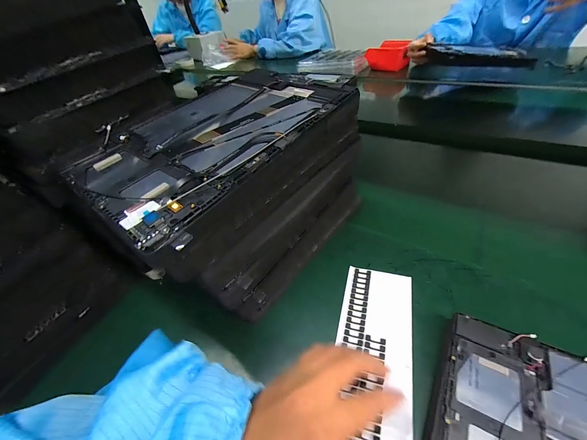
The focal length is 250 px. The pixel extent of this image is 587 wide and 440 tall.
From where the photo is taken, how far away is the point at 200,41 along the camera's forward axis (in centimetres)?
121.4

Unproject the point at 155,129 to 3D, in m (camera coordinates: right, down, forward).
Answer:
(-0.129, -0.085, 0.233)

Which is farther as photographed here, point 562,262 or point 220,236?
point 562,262

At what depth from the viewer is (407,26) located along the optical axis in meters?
1.59

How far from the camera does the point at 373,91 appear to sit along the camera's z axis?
898 mm

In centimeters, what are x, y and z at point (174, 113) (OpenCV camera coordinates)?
(-11.9, -10.7, 24.9)

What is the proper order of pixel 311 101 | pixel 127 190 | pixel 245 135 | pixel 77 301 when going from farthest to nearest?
pixel 77 301
pixel 311 101
pixel 245 135
pixel 127 190

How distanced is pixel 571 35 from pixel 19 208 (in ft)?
4.73

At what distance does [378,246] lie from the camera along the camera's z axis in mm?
333

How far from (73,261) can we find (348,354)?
279 millimetres

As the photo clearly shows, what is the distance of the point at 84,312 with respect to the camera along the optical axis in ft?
0.92

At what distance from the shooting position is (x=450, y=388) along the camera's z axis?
0.638ft

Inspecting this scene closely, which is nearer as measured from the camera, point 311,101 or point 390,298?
point 311,101

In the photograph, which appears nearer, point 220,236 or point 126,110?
point 220,236

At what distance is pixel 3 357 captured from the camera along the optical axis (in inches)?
9.31

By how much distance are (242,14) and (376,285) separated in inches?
67.84

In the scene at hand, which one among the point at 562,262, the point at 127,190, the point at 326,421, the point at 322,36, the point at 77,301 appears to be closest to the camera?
the point at 326,421

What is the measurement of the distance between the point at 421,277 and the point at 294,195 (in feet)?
0.59

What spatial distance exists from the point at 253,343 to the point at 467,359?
0.650 ft

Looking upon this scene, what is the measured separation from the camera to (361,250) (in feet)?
1.08

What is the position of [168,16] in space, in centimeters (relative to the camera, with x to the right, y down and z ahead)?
(-79.0, -129.0, 157.4)

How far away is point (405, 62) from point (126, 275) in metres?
0.96

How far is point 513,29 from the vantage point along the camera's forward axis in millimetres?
829
